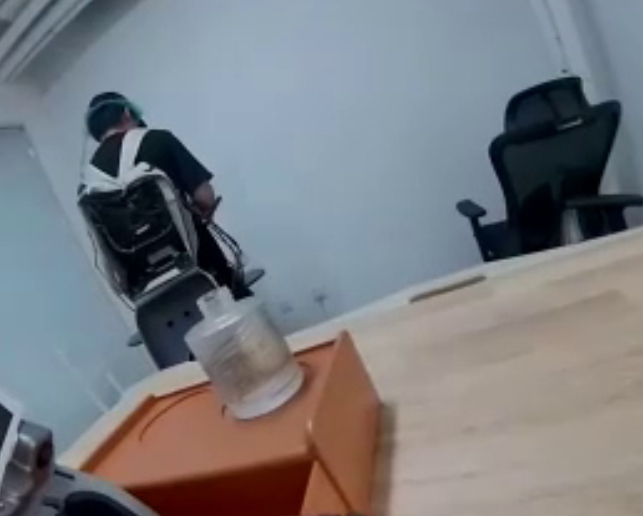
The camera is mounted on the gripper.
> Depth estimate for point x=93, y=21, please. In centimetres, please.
Roughly 225.6 cm from the viewpoint.
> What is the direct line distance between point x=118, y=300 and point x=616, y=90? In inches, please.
125.7 in or so.
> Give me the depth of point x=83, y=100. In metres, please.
I'd say 2.361 m.
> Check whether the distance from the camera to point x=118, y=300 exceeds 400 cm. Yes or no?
no
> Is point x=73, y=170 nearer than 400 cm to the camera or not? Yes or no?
yes
